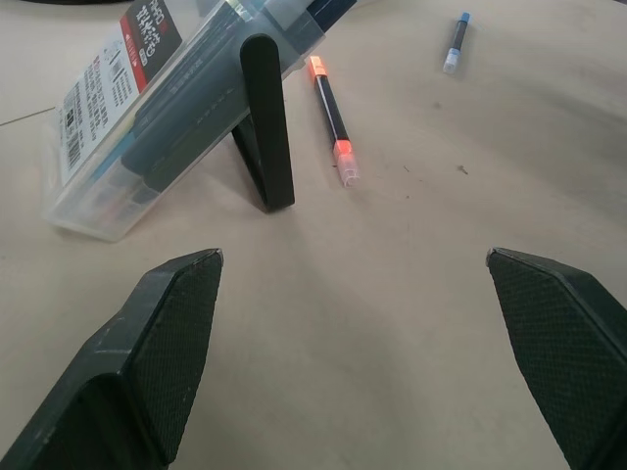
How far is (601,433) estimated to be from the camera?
0.206 ft

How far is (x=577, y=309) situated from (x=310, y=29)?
112 millimetres

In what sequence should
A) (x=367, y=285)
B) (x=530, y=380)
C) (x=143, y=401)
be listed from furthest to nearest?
(x=367, y=285)
(x=530, y=380)
(x=143, y=401)

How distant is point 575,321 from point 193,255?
0.263 feet

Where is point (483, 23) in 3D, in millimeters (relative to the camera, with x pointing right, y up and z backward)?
(155, 196, -348)

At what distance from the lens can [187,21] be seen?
0.138m

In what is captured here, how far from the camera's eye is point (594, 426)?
0.064 metres

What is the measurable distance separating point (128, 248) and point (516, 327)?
0.146 metres

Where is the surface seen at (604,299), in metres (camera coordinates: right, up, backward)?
(0.052, -0.011, -0.068)

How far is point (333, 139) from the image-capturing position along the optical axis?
22.0 centimetres

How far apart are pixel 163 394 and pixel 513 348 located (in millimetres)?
77

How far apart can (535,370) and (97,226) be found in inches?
6.23

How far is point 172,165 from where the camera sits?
0.490ft

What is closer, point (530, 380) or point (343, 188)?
point (530, 380)

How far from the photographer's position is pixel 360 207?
0.196 metres

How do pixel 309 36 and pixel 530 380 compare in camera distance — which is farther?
pixel 309 36

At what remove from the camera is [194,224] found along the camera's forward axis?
0.574 feet

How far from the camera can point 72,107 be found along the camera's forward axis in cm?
17.6

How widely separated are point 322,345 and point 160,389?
89 millimetres

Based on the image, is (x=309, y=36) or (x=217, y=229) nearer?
(x=309, y=36)

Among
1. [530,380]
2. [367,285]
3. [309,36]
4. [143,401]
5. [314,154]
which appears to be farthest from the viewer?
[314,154]

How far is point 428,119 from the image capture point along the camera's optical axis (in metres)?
0.249

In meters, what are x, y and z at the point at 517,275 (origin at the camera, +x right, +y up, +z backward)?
(0.047, -0.009, -0.088)
